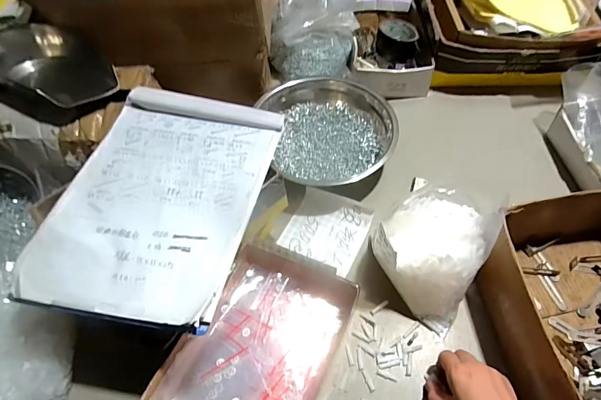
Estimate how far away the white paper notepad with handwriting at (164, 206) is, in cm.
45.5
